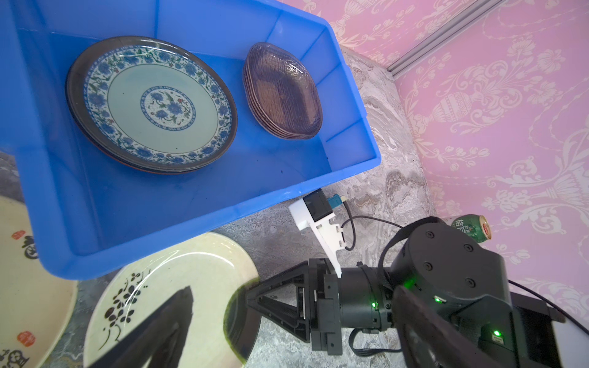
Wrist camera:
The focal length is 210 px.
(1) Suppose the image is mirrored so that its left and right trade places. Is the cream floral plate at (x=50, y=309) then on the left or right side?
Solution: right
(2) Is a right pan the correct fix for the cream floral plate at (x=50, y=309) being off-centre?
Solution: no
